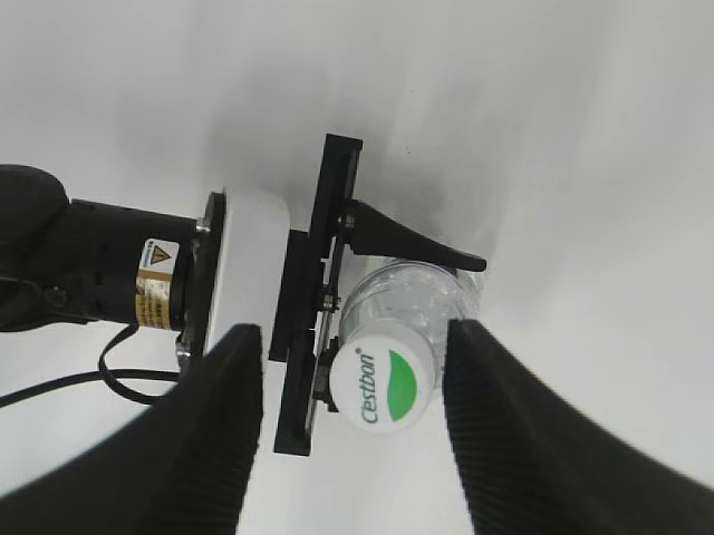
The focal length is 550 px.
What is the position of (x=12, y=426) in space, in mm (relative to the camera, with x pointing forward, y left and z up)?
(423, 267, -138)

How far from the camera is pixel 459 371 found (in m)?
0.11

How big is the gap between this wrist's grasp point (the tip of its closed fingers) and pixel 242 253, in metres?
0.07

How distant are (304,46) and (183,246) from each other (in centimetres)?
16.4

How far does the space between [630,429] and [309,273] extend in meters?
0.22

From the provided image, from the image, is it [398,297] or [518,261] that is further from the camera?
[518,261]

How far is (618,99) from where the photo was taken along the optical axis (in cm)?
30.3

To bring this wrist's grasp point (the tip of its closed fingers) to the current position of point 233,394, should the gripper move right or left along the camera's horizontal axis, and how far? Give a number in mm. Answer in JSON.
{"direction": "left", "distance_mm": 21}

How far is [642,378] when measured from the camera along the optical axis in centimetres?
31.5

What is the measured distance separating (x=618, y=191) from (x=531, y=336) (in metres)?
0.10

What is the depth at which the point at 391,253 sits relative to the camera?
0.25 meters

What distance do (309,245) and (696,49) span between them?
0.23m

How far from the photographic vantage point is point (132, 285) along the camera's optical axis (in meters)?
0.24

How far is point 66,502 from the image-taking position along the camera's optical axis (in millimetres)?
61

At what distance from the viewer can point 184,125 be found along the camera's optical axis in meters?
0.36

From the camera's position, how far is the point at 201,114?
36.0 centimetres

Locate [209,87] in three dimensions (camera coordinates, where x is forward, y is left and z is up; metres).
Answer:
(0.357, 0.098, 0.104)

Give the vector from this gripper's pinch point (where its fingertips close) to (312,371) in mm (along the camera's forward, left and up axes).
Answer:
(151, 22, -37)

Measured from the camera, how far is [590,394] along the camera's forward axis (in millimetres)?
323

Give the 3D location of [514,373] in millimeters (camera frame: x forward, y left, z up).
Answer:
(93, -26, -22)

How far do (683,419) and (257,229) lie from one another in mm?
274

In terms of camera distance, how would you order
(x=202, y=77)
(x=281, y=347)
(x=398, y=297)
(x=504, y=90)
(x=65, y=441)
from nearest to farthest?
(x=398, y=297), (x=281, y=347), (x=504, y=90), (x=202, y=77), (x=65, y=441)

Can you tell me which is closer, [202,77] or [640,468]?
[640,468]

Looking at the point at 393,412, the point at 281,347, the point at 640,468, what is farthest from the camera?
the point at 281,347

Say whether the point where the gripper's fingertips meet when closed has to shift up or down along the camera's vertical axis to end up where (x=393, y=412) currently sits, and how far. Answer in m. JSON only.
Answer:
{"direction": "down", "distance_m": 0.022}

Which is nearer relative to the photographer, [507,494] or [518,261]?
[507,494]

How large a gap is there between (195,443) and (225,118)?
30.9 centimetres
